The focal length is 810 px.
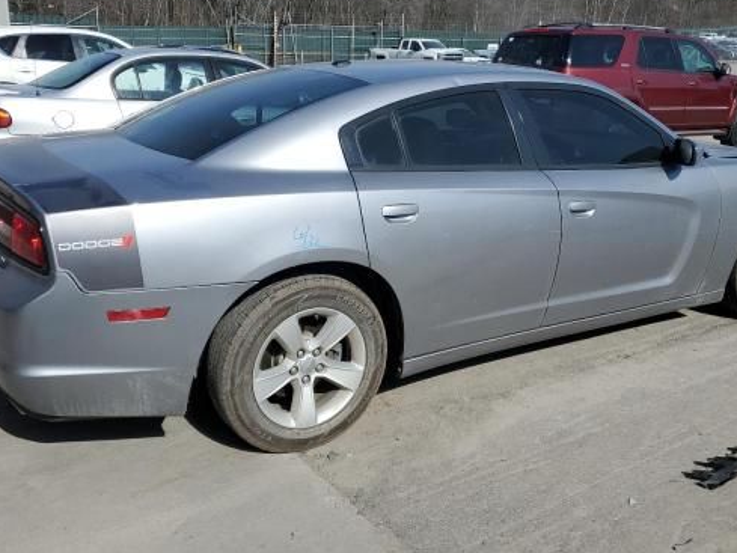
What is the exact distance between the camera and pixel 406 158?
346 centimetres

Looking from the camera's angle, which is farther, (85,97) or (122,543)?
(85,97)

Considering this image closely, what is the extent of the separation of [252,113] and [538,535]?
6.84 feet

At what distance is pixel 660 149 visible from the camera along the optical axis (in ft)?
14.0

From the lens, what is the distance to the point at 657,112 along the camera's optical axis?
11698mm

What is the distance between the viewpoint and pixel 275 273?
10.1ft

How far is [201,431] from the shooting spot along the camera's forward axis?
3475 millimetres

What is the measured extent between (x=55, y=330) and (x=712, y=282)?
351 centimetres

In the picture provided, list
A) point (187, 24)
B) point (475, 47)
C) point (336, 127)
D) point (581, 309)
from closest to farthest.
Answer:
1. point (336, 127)
2. point (581, 309)
3. point (475, 47)
4. point (187, 24)

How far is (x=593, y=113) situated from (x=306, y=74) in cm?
150

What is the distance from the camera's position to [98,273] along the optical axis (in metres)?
2.81

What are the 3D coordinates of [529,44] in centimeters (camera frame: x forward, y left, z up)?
(1126, -230, 330)

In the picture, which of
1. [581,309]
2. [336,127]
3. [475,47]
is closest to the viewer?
[336,127]

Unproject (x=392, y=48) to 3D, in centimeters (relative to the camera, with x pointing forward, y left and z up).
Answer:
(4016, -122, 1147)

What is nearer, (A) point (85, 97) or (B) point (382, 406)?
(B) point (382, 406)

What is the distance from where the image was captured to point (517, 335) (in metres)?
3.87

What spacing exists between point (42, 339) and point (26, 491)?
61 cm

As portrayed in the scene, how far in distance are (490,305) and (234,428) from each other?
4.18ft

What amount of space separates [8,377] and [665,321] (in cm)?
364

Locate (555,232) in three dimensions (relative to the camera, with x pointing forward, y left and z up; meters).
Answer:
(3.76, -0.88, 0.21)

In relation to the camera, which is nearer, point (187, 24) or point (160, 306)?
point (160, 306)

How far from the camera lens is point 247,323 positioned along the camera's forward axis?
3.05m

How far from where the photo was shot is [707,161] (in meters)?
4.44
